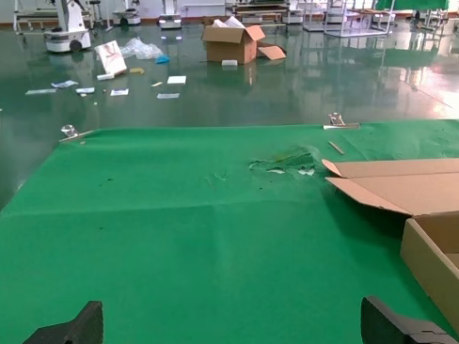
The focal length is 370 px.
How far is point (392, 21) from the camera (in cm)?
526.4
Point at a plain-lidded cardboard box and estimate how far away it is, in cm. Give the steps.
Position in the image: (227, 43)
Edges: (206, 45), (256, 44)
Size in pixels = sqrt((256 - 206)^2 + (45 - 44)^2) = 50 px
True size ≈ 54.5 cm
Distance from the camera = focal length * true size / size in pixels = 370 * 54.5 / 50 = 403.3 cm
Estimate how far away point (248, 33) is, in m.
3.966
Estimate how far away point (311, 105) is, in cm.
300.6
